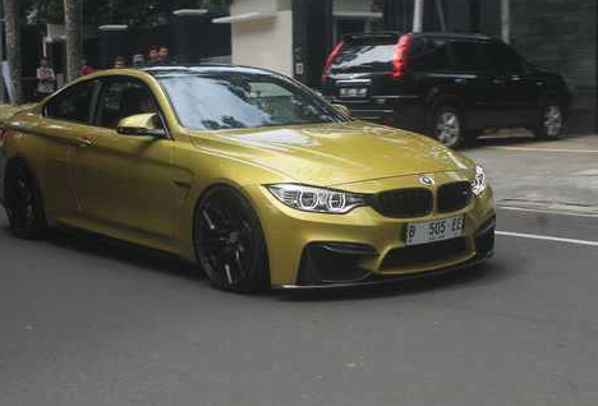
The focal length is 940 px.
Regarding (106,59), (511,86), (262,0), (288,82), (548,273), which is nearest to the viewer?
(548,273)

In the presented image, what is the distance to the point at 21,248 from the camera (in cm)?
770

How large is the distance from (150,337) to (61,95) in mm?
3547

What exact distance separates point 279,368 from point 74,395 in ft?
3.06

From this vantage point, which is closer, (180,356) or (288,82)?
(180,356)

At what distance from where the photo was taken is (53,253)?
24.5ft

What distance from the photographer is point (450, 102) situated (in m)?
14.1

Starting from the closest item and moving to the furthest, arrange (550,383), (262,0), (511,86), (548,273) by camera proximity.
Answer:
(550,383), (548,273), (511,86), (262,0)

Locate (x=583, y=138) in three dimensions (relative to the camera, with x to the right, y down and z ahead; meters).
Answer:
(4.83, -1.10, 16.04)

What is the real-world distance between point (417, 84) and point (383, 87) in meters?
0.48

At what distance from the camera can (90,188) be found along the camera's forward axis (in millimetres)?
7102

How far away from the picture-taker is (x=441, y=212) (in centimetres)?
573

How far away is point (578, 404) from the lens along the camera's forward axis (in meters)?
3.84

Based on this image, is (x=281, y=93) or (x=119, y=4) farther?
(x=119, y=4)

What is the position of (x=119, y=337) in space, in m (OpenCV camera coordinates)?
(-0.95, 0.71, 4.99)

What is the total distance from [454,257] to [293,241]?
1.10 m

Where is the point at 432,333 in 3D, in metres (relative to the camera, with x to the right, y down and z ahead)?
(0.69, 0.68, 4.87)

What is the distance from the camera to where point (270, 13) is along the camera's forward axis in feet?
77.9

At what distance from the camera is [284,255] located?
5.48 meters

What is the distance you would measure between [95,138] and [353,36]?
795 cm

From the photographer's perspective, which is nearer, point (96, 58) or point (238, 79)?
point (238, 79)

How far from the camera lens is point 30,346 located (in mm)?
4879

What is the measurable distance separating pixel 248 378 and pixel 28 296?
2304 millimetres
